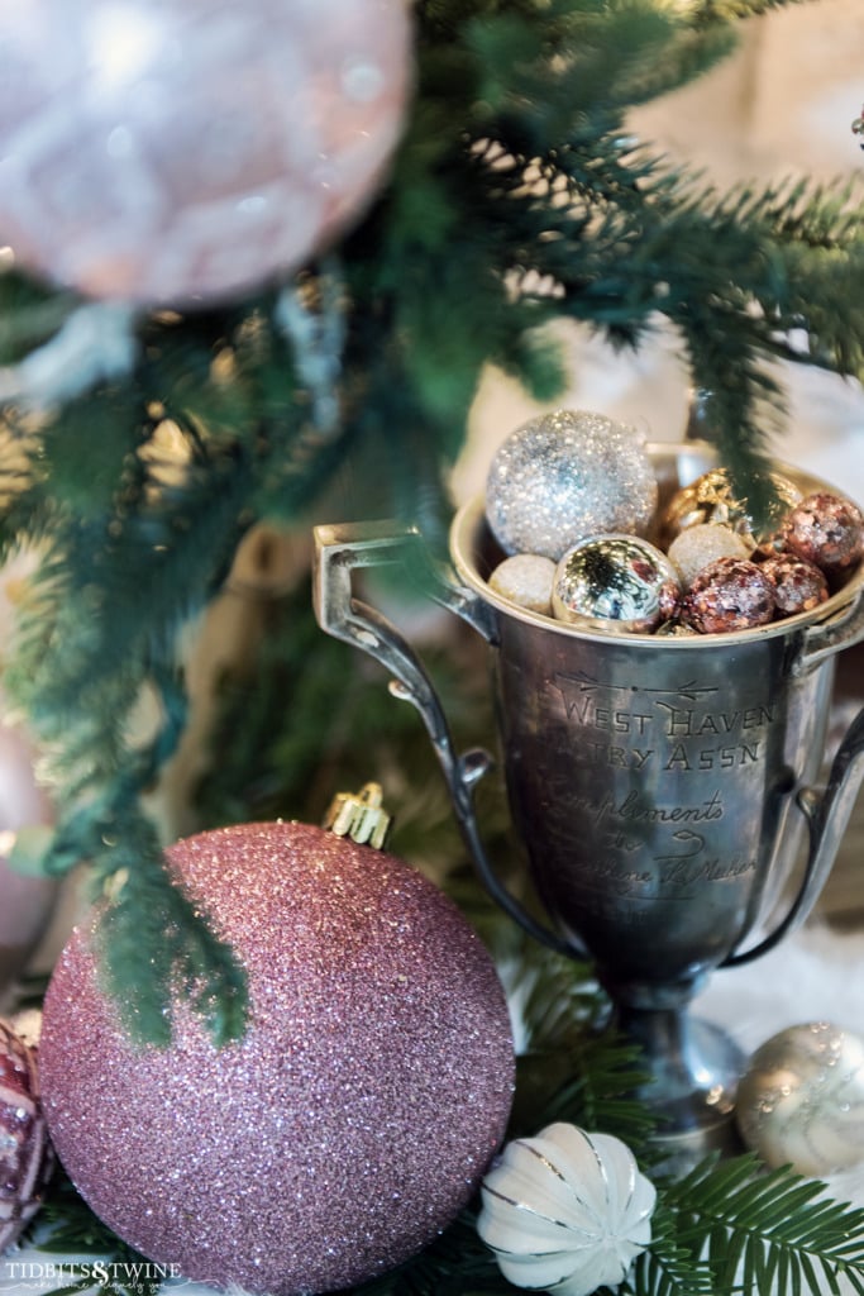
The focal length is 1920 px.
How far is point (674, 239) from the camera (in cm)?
36.5
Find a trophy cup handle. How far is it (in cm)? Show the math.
Position in the image: (411, 670)
Edge pixels: (348, 527), (566, 954)
Span in the image = sqrt((566 - 348)^2 + (954 - 527)^2) = 479 px
Actual span: about 11.1 cm
Depth = focal length * actual span / span in the image = 1920 * 11.1 / 479 = 44.5 cm
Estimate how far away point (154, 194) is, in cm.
33.1
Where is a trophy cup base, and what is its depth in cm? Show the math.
Position in the image: (687, 1085)
Edge pixels: (667, 1009), (705, 1156)
Span in the image = sqrt((705 - 667)^2 + (1156 - 1009)^2) = 152 px
Actual span: about 3.9 cm
Depth = focal length * actual span / span in the image = 1920 * 3.9 / 152 = 49.3 cm
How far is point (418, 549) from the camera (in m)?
0.333
